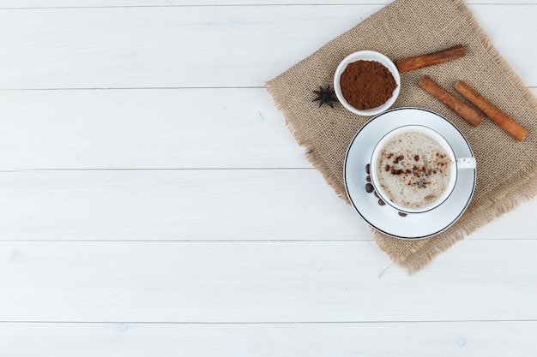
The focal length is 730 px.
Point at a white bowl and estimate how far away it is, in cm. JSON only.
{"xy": [366, 58], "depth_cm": 84.2}
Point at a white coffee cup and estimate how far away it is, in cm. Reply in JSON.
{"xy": [451, 168], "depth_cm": 77.8}
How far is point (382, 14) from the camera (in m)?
0.855
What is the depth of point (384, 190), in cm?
79.0
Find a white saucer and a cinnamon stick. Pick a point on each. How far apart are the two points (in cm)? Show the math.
White saucer: at (387, 212), depth ≈ 81.2 cm
Cinnamon stick: at (491, 111), depth ≈ 82.9 cm
Gap in the image plane ≈ 16.8 cm
Depth gap = 82.9 − 81.2 = 1.7 cm
Total distance = √(gap in the image plane² + depth gap²) = √(16.8² + 1.7²) = 16.9 cm
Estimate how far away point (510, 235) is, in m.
0.855
